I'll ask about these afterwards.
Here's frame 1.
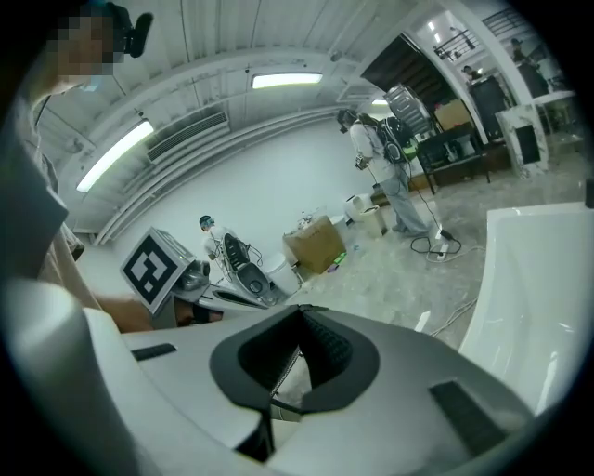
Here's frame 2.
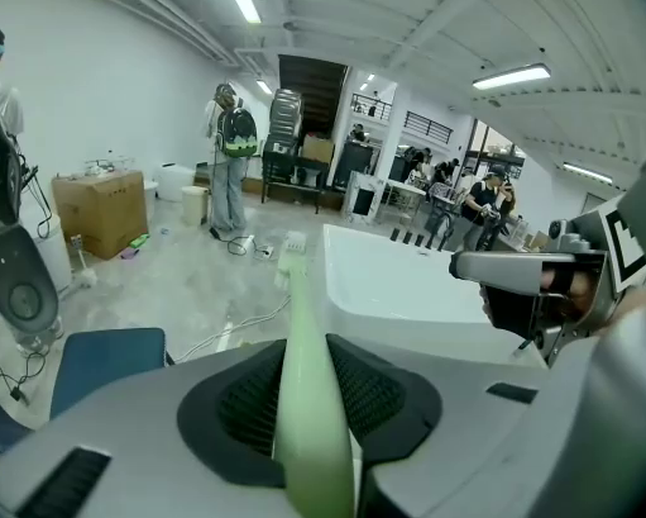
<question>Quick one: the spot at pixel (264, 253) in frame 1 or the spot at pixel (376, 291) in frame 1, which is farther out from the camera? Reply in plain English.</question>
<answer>the spot at pixel (264, 253) in frame 1</answer>
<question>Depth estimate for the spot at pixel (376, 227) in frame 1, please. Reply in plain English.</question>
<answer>Close to 1.77 m.</answer>
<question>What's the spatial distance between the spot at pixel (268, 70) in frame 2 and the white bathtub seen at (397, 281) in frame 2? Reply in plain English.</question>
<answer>I get 5.00 m.</answer>
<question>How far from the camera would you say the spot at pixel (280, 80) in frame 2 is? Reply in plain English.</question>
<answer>Roughly 2.87 m from the viewpoint.</answer>
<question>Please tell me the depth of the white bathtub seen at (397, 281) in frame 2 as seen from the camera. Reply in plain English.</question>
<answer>The camera is 1.32 m from the white bathtub seen at (397, 281) in frame 2.</answer>
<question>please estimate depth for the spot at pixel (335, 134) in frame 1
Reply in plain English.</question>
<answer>Close to 2.95 m.</answer>
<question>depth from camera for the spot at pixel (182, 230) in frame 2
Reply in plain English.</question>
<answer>It's about 1.70 m away.</answer>
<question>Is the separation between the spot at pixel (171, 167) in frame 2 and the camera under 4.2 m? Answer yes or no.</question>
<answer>Yes</answer>
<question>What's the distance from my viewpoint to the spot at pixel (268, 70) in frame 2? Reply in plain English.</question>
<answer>I'd say 3.02 m.</answer>
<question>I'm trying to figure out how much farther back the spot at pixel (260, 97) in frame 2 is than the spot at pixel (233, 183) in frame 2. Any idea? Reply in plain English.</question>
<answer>2.78 m behind.</answer>
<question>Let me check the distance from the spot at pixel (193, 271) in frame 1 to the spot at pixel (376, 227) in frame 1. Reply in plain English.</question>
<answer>Just about 2.03 m.</answer>
